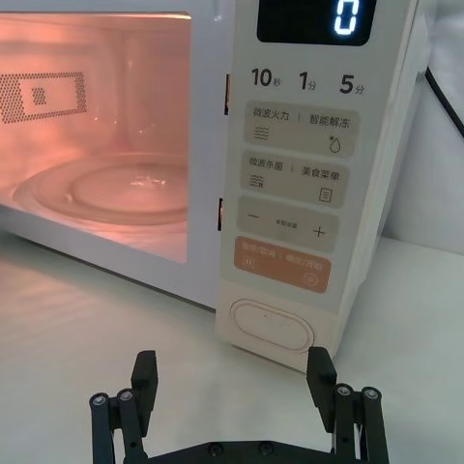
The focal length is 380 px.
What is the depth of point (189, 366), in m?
0.271
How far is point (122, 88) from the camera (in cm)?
59.3
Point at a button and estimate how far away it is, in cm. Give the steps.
Position in the image: (269, 324)
Edge pixels: (231, 309), (313, 341)
Apparent size = √((313 − 231)² + (341 − 309)²) = 88 px
Physical size ≈ 5.7 cm
Depth = focal length × physical size ÷ apparent size = 380 × 5.7 ÷ 88 = 24.6 cm
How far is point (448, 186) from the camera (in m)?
0.438
